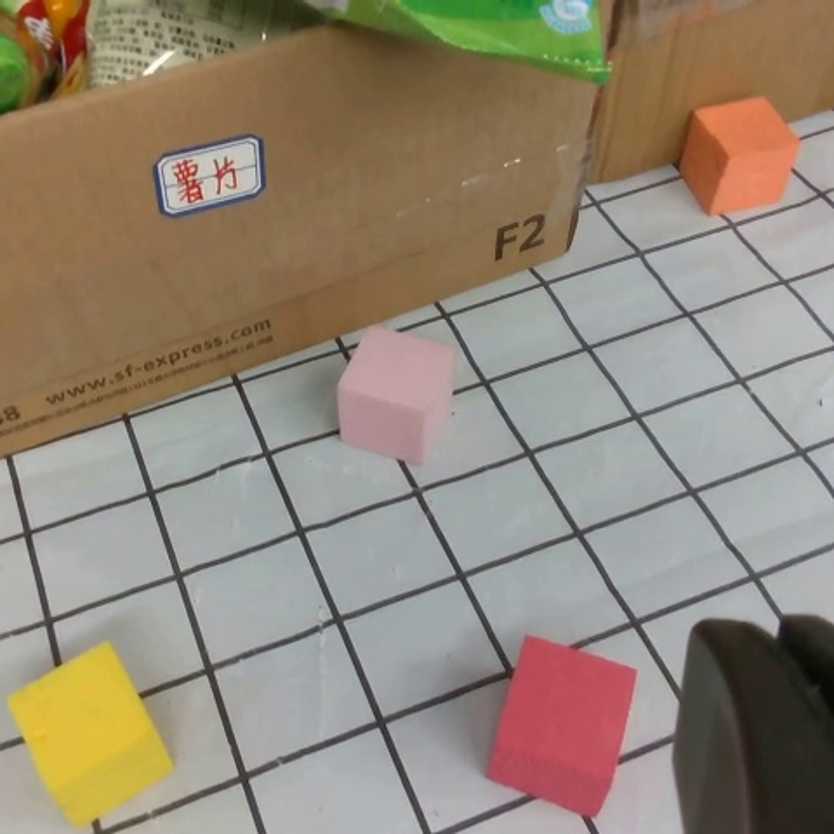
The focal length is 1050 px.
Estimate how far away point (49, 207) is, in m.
0.341
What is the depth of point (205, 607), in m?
0.386
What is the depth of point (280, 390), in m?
0.448
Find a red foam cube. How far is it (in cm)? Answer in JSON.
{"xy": [562, 723], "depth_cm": 31.9}
